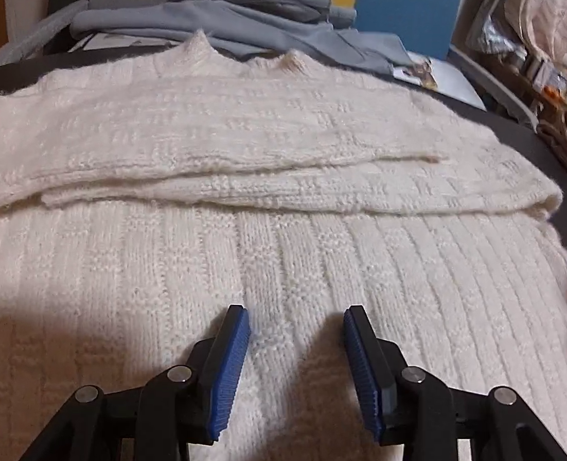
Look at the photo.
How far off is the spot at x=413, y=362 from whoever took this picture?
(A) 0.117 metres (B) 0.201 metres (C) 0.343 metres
A

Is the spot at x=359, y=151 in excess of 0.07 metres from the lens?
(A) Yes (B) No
A

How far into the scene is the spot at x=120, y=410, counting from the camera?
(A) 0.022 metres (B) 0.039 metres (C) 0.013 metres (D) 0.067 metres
D

